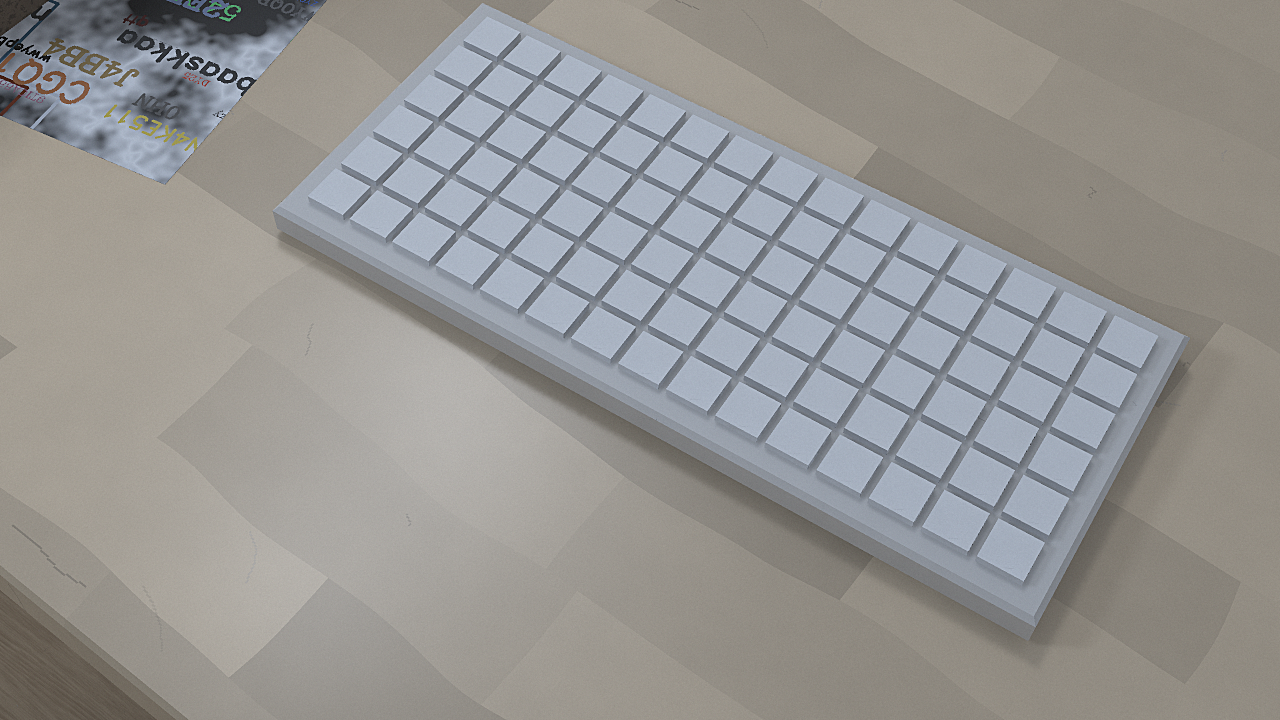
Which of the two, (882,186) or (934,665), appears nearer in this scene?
(934,665)

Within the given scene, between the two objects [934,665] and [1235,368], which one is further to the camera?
[1235,368]

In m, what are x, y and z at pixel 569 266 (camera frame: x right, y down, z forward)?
(-0.025, -0.033, 0.552)

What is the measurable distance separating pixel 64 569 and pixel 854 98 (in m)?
0.340

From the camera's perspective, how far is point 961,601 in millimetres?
496

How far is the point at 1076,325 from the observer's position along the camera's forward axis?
542 millimetres

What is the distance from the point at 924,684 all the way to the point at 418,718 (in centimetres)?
15.5

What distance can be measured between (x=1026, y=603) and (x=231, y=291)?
0.964 feet

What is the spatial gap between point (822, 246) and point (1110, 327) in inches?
4.05

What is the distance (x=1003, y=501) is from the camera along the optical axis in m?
0.505

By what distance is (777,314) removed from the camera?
542mm

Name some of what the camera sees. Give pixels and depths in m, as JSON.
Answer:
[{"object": "keyboard", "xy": [748, 308], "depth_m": 0.543}]

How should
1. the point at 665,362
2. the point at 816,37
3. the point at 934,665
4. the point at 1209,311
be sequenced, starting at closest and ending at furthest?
the point at 934,665, the point at 665,362, the point at 1209,311, the point at 816,37

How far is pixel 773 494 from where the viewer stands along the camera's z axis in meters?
0.514

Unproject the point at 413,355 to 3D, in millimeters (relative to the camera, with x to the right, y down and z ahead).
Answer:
(-79, -2, 550)

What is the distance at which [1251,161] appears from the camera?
1.999 ft

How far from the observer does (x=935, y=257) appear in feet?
1.829

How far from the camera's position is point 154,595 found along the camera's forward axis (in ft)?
1.626
